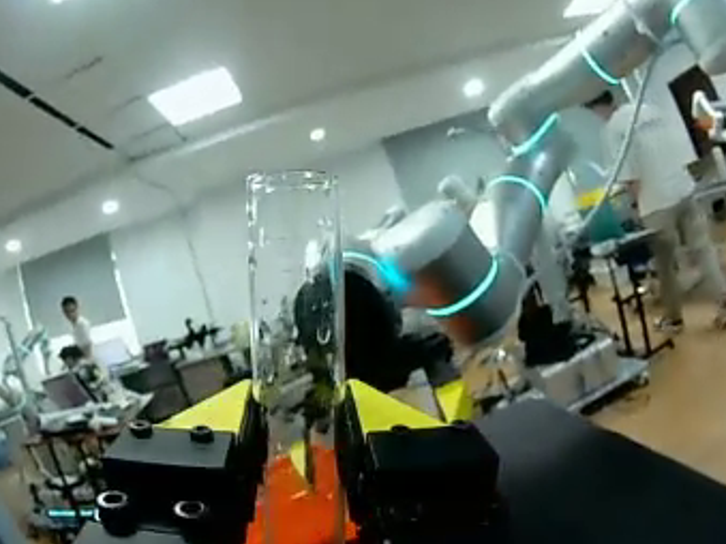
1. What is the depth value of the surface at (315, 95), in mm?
3767 millimeters
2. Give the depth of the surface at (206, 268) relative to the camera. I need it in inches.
206 inches
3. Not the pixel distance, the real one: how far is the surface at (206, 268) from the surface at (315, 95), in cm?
258 centimeters
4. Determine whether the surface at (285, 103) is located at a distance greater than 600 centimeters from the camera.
no
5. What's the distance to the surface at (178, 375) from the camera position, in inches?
156 inches
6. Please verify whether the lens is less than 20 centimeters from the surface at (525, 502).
no
